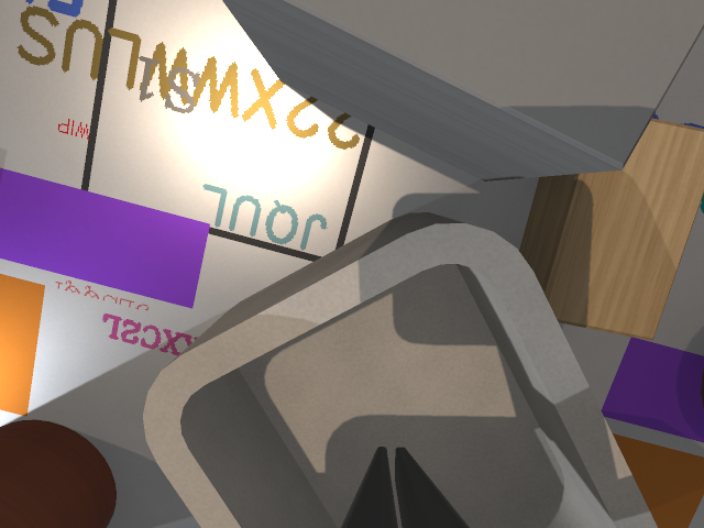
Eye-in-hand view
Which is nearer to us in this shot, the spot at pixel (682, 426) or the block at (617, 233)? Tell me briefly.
The closer one is the block at (617, 233).

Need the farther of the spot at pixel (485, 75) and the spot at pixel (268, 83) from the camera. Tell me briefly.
My answer is the spot at pixel (268, 83).

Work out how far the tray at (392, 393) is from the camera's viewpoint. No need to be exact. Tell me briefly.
12 centimetres, roughly.

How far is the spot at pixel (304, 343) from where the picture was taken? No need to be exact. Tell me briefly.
The camera is 11 centimetres from the spot at pixel (304, 343).

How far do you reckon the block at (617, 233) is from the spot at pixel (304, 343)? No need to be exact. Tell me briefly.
8 centimetres or so.

